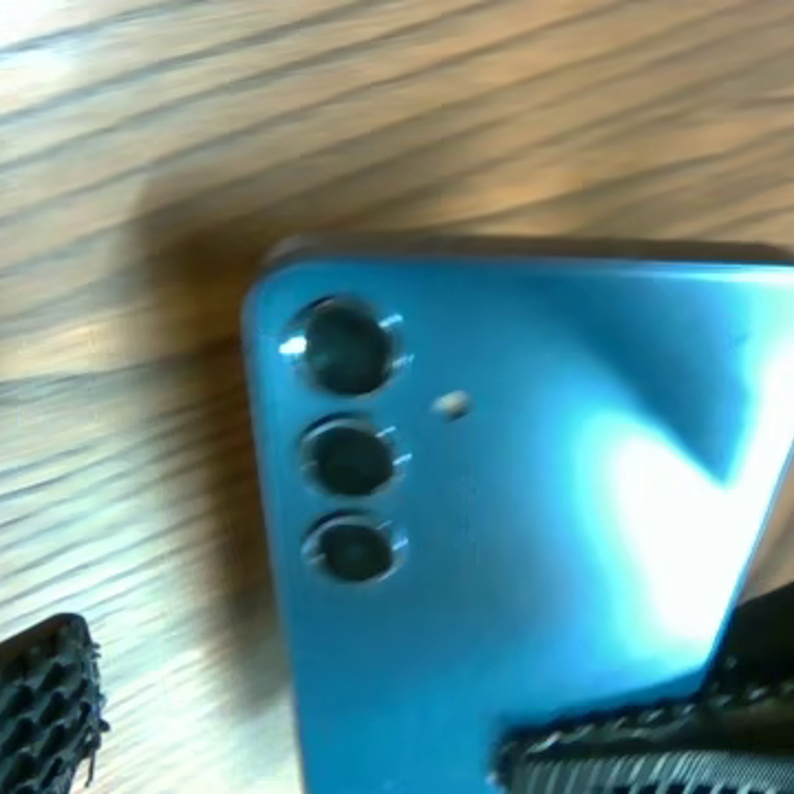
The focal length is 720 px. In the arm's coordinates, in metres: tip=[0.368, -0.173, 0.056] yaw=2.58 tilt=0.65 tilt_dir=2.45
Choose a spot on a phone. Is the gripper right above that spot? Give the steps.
Phone: pixel (532, 395)
Spot straight below the gripper: (359, 568)
Gap right in the picture ≈ 0.021 m
Gap up in the picture ≈ 0.030 m
Picture right, in the arm's axes = (cos(yaw), sin(yaw)) = (cos(2.58), sin(2.58)) = (-0.846, 0.533)
Picture up, in the arm's axes = (-sin(yaw), cos(yaw)) = (-0.533, -0.846)
Move = gap right × picture right + gap up × picture up = 0.021 × (-0.846, 0.533) + 0.030 × (-0.533, -0.846) = (-0.034, -0.014) m
Goal = tip + move = (0.368, -0.173) + (-0.034, -0.014) = (0.334, -0.187) m
Length of the move = √((-0.034)² + (-0.014)²) = 0.037 m
Lined up (within 0.02 m)? 0.037 ≥ 0.02, so no
